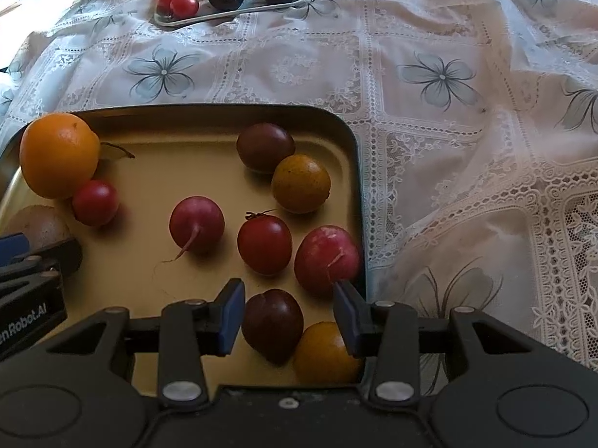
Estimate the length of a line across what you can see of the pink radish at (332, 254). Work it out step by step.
Physical size ≈ 3.9 cm
Edge pixels: (298, 282), (352, 239)
Apparent size = √((352 − 298)² + (282 − 239)²) = 69 px
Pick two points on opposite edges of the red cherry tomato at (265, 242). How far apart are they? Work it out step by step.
Physical size ≈ 3.5 cm
Edge pixels: (252, 270), (278, 218)
Apparent size = √((278 − 252)² + (270 − 218)²) = 58 px
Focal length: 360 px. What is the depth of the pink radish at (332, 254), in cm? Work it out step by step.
Depth = focal length × physical size / apparent size = 360 × 3.9 / 69 = 20.3 cm
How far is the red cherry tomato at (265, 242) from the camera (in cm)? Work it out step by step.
Depth = focal length × physical size / apparent size = 360 × 3.5 / 58 = 21.7 cm
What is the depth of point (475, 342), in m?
0.067
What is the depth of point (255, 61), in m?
0.321
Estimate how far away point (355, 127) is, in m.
0.272
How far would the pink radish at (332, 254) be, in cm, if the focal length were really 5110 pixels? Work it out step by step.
Depth = focal length × physical size / apparent size = 5110 × 3.9 / 69 = 288.8 cm
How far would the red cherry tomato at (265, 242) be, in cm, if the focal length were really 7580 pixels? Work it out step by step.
Depth = focal length × physical size / apparent size = 7580 × 3.5 / 58 = 457.4 cm
